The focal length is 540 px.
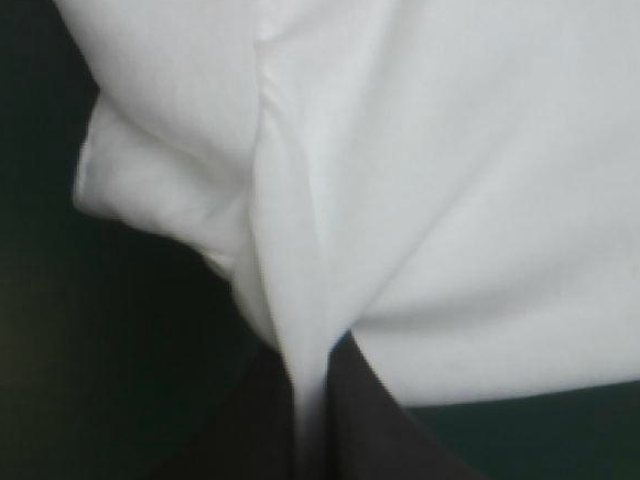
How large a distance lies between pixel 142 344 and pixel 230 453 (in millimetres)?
145

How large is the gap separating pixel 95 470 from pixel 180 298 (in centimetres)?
7.1

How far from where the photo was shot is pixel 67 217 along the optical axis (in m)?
0.197

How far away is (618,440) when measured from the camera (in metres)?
0.234

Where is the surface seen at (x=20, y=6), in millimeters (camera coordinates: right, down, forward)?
(-105, -82, 188)

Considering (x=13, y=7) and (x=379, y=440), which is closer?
(x=379, y=440)

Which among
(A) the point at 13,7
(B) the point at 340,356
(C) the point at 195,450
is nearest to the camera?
(C) the point at 195,450

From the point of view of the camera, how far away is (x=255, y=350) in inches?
8.24

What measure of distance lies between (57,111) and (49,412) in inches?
4.34

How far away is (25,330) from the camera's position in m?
0.199

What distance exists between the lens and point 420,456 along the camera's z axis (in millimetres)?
71

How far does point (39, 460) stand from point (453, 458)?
18.7 centimetres

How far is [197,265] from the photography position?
0.672ft

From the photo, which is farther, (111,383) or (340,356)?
(111,383)

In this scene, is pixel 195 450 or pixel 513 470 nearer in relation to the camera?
pixel 195 450

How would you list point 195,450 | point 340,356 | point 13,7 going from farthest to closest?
1. point 13,7
2. point 340,356
3. point 195,450

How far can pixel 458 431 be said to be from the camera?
0.225 m

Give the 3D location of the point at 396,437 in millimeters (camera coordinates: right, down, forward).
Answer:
(10, 27, 76)

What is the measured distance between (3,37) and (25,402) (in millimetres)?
131

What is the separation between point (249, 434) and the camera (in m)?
0.076

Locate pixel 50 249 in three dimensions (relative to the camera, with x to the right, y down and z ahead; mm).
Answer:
(-98, 3, 197)

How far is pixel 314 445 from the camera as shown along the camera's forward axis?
9.8cm

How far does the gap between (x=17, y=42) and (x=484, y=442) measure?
0.764 feet
